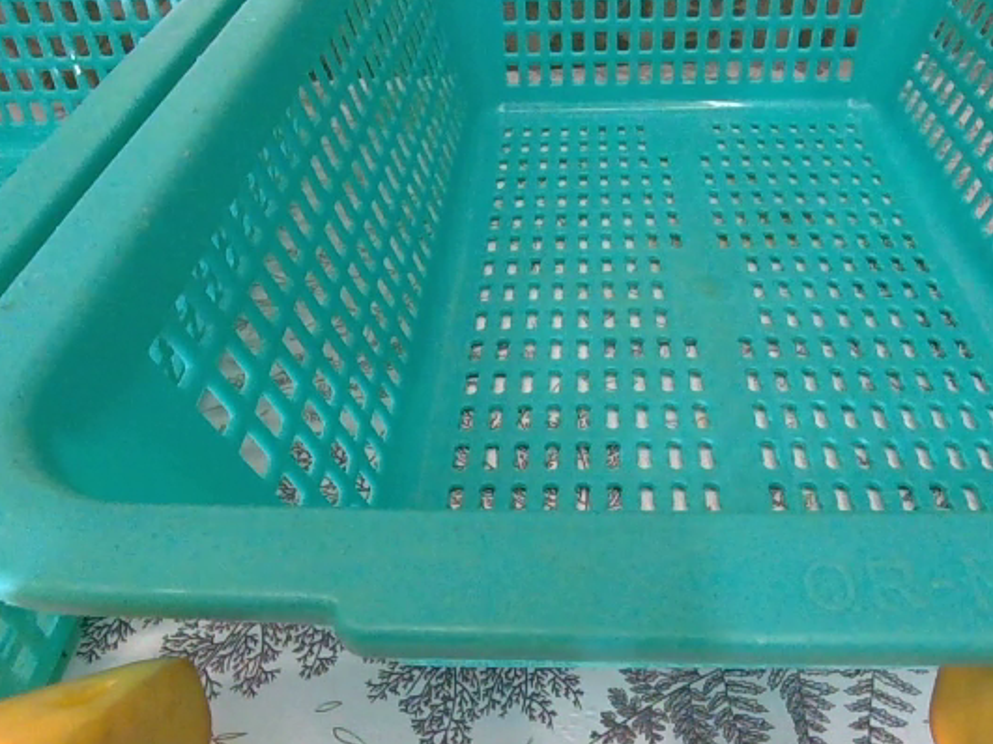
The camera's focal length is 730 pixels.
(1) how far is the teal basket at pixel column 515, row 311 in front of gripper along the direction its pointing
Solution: 18.3 cm.
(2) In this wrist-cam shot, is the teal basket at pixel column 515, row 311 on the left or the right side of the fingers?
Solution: Left.
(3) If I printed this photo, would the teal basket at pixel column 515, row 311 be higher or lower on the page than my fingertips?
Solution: Higher.
